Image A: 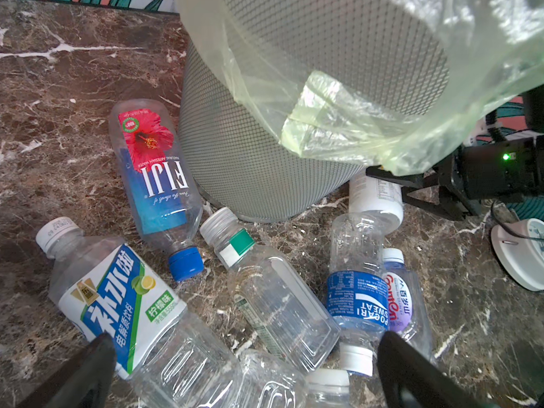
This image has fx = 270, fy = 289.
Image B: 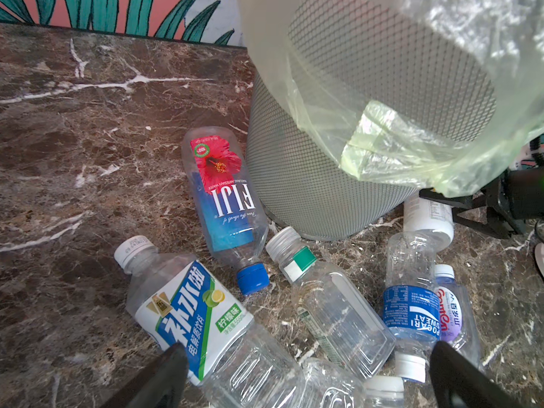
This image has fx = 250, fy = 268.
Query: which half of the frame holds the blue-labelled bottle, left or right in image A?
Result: right
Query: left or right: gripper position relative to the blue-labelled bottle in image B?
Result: left
